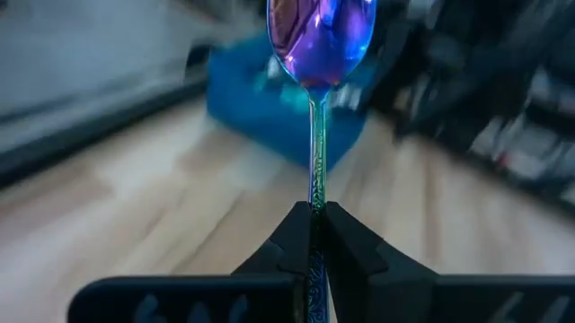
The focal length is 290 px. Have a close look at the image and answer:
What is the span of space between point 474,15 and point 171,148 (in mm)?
258

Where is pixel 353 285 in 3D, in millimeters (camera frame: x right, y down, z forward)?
(14, 28, 66)

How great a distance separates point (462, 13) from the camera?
20.2 cm

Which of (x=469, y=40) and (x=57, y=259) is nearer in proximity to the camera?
(x=57, y=259)

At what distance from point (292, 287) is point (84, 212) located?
0.704 feet

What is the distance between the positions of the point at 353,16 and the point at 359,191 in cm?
23.7

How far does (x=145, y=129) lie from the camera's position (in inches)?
10.59

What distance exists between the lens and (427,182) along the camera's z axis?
1.207 feet

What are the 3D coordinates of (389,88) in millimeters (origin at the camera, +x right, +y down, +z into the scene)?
(79, -60, 230)

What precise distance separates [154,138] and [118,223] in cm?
9.2

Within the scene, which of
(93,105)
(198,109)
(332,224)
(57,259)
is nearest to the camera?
(332,224)

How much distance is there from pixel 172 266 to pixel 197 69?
25.2 cm

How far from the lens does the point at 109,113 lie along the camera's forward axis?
0.26 meters

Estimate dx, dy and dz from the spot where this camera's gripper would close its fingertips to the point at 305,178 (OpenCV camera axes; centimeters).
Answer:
(0.6, -0.4, 18.7)

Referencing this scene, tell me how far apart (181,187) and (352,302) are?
0.20 meters

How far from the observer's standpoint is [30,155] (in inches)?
8.09

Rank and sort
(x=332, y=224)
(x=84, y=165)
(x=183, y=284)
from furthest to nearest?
(x=84, y=165) > (x=332, y=224) > (x=183, y=284)

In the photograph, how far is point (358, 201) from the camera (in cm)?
29.9

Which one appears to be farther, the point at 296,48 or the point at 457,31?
the point at 457,31

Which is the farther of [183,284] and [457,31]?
[457,31]

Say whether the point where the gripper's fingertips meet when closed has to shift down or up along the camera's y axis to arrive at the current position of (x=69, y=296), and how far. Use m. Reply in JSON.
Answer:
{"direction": "down", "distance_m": 0.055}

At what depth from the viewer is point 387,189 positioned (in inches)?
12.96

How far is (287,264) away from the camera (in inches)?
2.45

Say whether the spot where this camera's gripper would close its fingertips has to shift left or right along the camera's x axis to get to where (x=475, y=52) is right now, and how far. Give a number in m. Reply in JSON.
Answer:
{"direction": "right", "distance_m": 0.114}

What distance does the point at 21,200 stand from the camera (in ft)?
0.61

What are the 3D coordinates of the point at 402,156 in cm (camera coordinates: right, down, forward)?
(15.1, -1.0, 39.3)

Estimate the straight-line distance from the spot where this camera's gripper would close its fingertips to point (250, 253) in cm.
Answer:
12.4
